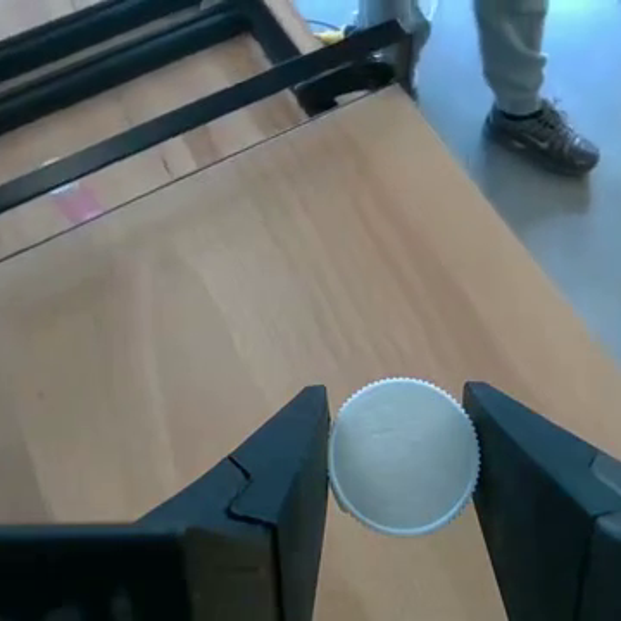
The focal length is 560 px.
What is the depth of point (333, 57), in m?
0.220
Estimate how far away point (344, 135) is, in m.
0.236
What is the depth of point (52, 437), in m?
0.193
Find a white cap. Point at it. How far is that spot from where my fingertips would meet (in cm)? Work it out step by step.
Where the fingertips would meet: pixel (403, 405), depth ≈ 10.9 cm
White cap: pixel (404, 447), depth ≈ 9.4 cm
Forward = object depth - fingertip depth = 9.4 - 10.9 = -1.5 cm
Right of the fingertips ≈ -0.1 cm
Down from the fingertips ≈ 0.5 cm
Distance = √(forward² + right² + down²) = √((-1.5)² + (-0.1)² + 0.5²) = 1.6 cm
